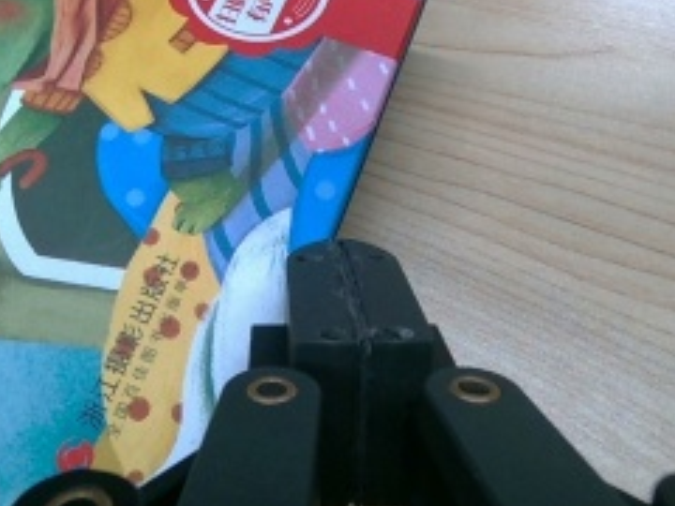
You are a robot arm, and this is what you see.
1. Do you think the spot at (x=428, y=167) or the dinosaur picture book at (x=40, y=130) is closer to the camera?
dinosaur picture book at (x=40, y=130)
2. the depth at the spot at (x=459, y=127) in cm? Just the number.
14.4
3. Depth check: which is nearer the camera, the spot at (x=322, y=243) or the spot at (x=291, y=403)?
spot at (x=291, y=403)
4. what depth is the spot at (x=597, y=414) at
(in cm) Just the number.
11.6
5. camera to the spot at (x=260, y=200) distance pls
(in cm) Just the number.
9.6
